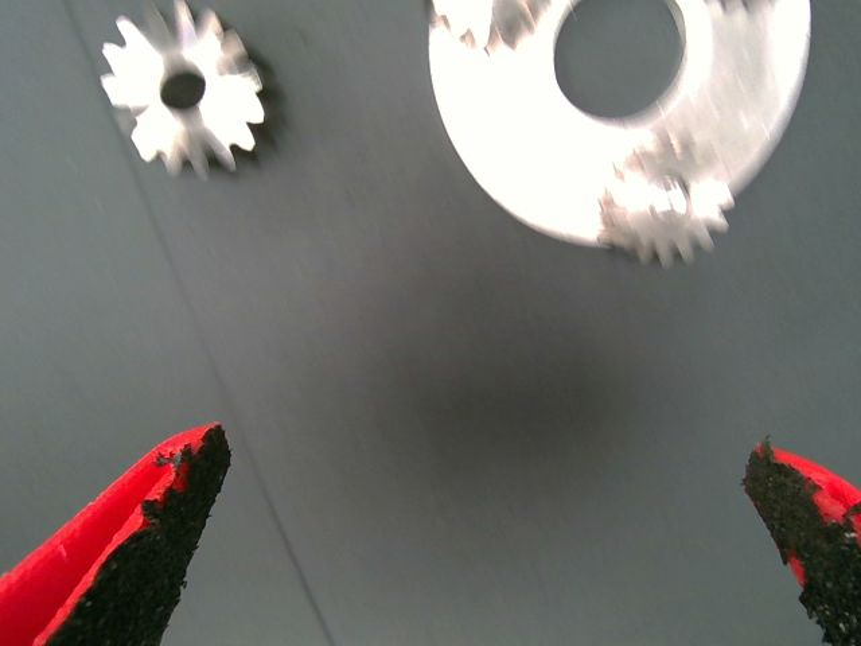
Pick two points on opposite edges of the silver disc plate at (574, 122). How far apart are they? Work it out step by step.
True size ≈ 13.6 cm
Opposite edges: (444, 122), (787, 122)
Size in pixels = 787 - 444 = 343 px
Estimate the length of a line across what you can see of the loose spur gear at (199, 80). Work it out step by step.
True size ≈ 4.3 cm
Opposite edges: (133, 116), (246, 56)
Size in pixels = sqrt((246 - 133)^2 + (116 - 56)^2) = 128 px
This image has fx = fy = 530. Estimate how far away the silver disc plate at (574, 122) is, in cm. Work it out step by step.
Depth = focal length * true size / size in pixels = 530 * 13.6 / 343 = 21.0 cm
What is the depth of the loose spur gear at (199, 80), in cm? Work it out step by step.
Depth = focal length * true size / size in pixels = 530 * 4.3 / 128 = 17.8 cm
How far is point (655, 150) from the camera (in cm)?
20.6
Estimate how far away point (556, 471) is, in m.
0.246
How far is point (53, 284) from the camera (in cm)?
21.8
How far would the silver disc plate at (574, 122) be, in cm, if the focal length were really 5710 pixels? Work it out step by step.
Depth = focal length * true size / size in pixels = 5710 * 13.6 / 343 = 226.4 cm
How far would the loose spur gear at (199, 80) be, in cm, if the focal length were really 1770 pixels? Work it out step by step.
Depth = focal length * true size / size in pixels = 1770 * 4.3 / 128 = 59.5 cm
